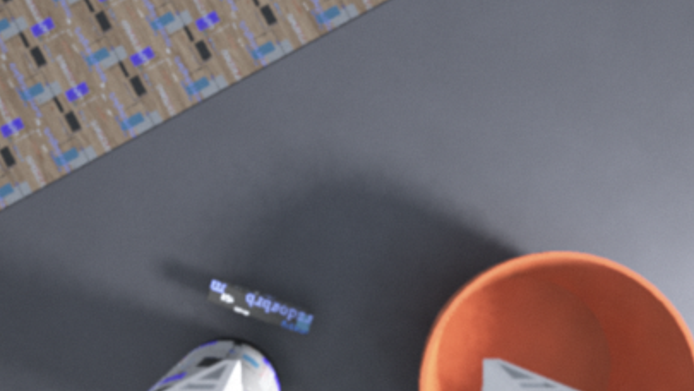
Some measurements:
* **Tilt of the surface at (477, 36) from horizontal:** 0°
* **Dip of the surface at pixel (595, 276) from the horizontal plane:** 77°
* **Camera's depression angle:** 88°
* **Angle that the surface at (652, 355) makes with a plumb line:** 14°
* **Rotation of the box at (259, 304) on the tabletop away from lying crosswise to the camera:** 19°
